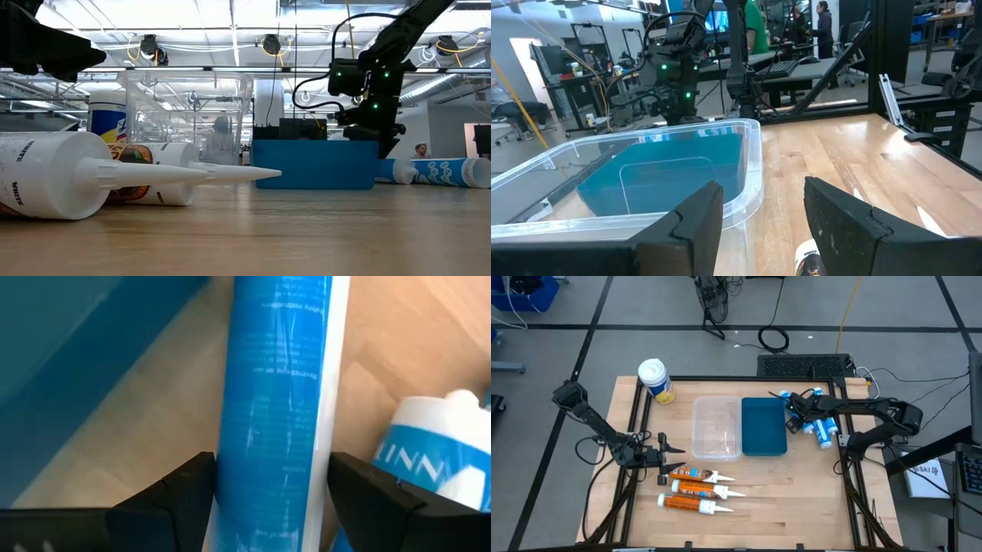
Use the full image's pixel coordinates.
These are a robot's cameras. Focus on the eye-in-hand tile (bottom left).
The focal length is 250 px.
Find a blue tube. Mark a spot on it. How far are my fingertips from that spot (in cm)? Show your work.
Where the fingertips would meet: at (271, 457), depth ≈ 10.9 cm
Blue tube: at (280, 399), depth ≈ 8.6 cm
Forward = object depth − fingertip depth = 8.6 − 10.9 = -2.3 cm
Right of the fingertips ≈ 0.1 cm
Down from the fingertips ≈ -2.4 cm
Total distance = √(forward² + right² + down²) = √((-2.3)² + 0.1² + (-2.4)²) = 3.3 cm
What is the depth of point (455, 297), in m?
0.13
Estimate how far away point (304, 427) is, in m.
0.09
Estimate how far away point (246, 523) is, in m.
0.09
